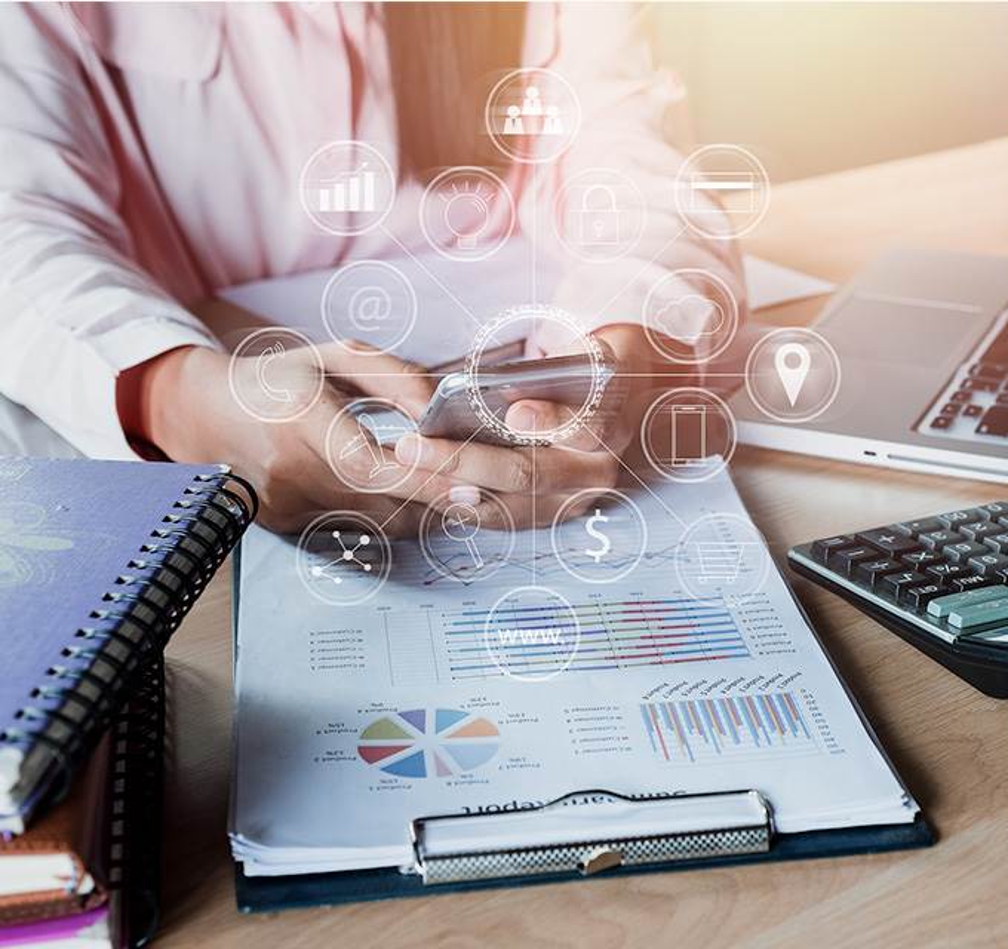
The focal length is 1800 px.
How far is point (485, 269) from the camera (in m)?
0.831
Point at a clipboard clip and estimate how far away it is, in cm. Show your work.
Pixel: (589, 835)
Edge pixels: (414, 850), (773, 817)
Size in the image = sqrt((773 - 414)^2 + (850 - 817)^2) = 361 px
Physical size: about 11.8 cm
Depth = focal length * physical size / size in the image = 1800 * 11.8 / 361 = 58.8 cm
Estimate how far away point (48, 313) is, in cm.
80.8
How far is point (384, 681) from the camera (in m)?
0.657
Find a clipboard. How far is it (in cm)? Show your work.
Pixel: (580, 854)
Edge pixels: (236, 884), (918, 819)
Size in the image = sqrt((918 - 236)^2 + (884 - 819)^2) = 685 px
Physical size: about 22.3 cm
Depth = focal length * physical size / size in the image = 1800 * 22.3 / 685 = 58.6 cm
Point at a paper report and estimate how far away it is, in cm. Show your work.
Pixel: (534, 682)
Edge pixels: (237, 706), (824, 665)
Size in the image = sqrt((824 - 237)^2 + (706 - 665)^2) = 588 px
Physical size: about 21.3 cm
Depth = focal length * physical size / size in the image = 1800 * 21.3 / 588 = 65.2 cm
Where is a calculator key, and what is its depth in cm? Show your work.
Pixel: (888, 540)
Edge pixels: (859, 534), (919, 547)
Size in the image = sqrt((919 - 859)^2 + (547 - 534)^2) = 61 px
Physical size: about 2.5 cm
Depth = focal length * physical size / size in the image = 1800 * 2.5 / 61 = 73.8 cm
